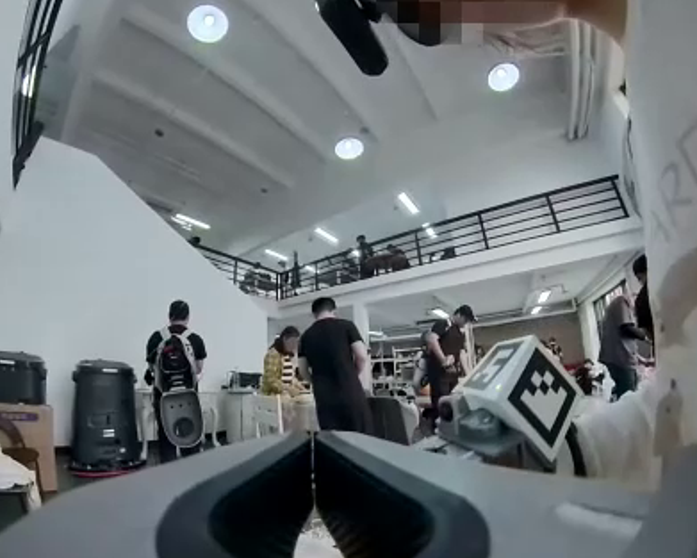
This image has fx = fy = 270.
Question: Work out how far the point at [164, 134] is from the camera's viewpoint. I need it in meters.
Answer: Approx. 4.744m

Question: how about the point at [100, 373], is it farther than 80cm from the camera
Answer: Yes

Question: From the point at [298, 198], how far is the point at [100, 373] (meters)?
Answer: Approx. 6.624m

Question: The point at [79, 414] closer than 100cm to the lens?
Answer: No

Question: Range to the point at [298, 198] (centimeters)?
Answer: Approx. 744.7cm

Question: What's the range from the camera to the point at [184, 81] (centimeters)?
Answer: Approx. 385.2cm

